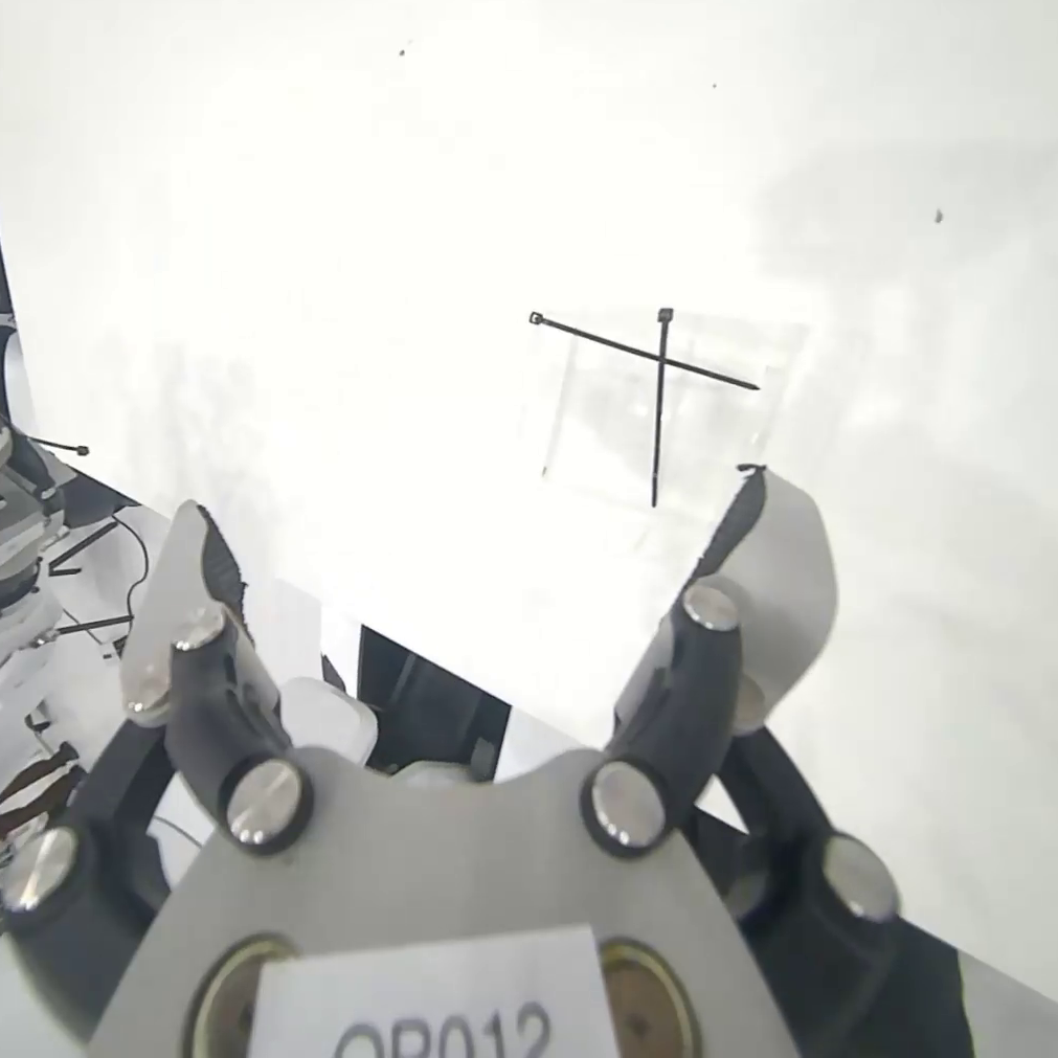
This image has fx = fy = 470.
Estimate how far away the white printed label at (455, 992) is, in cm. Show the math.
Actual size ~ 3.2 cm
Edge pixels: (259, 992), (604, 992)
Apparent size = 604 - 259 = 345 px
Depth = focal length * actual size / apparent size = 470 * 3.2 / 345 = 4.4 cm
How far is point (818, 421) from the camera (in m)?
0.191
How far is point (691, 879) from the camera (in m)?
0.051
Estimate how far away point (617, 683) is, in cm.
26.6
